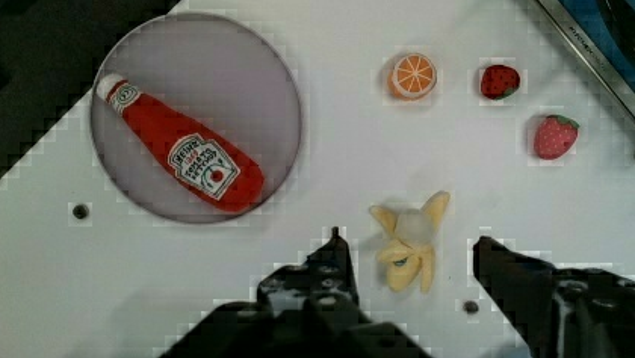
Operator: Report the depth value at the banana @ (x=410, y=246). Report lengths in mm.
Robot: Close to 542mm.
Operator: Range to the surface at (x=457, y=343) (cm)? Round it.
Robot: Estimated at 55cm.
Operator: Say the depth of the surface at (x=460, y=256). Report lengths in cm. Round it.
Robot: That's 55cm.
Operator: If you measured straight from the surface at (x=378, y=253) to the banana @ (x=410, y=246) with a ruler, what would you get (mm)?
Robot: 37mm or so.
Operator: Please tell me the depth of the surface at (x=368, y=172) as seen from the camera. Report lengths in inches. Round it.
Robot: Somewhere near 21in.
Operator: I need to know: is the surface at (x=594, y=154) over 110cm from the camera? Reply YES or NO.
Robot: NO.
